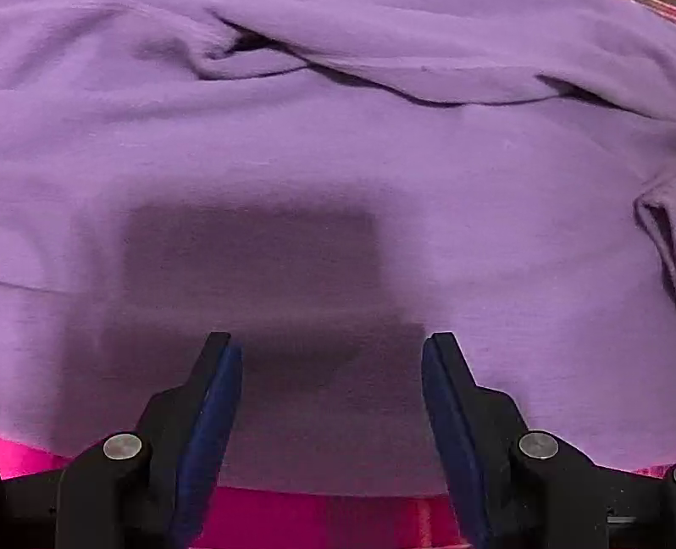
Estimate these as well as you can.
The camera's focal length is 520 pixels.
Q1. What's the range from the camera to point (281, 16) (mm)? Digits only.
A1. 178

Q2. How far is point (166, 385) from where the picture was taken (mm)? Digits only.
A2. 128

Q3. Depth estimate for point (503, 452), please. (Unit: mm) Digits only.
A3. 83

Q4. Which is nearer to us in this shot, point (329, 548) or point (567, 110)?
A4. point (329, 548)

